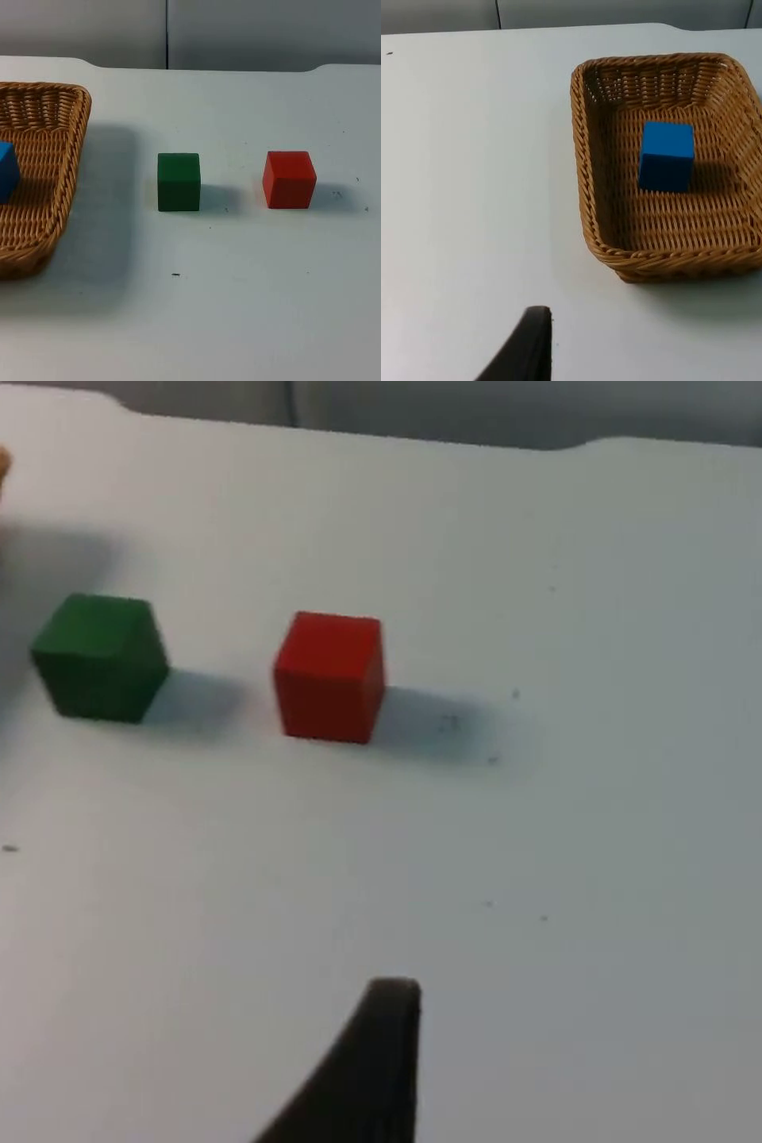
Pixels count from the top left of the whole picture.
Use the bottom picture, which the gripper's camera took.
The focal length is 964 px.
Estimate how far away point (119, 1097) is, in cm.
40.8
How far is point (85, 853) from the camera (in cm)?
49.4
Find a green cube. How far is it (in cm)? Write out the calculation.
Location: (102, 659)
Endpoints: (31, 650), (170, 663)
Apparent span = sqrt((170 - 31)**2 + (663 - 650)**2) = 140 px
True span ~ 7.8 cm
Distance from the camera = focal length * true span / apparent span = 964 * 7.8 / 140 = 53.7 cm
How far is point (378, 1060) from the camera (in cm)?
9.5
